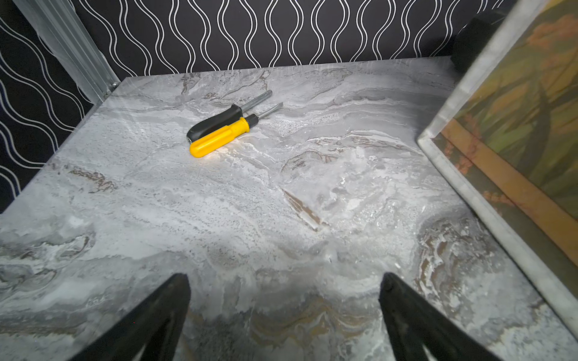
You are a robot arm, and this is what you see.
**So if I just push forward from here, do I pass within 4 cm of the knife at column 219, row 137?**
no

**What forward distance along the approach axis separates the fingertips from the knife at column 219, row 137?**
about 16.8 cm

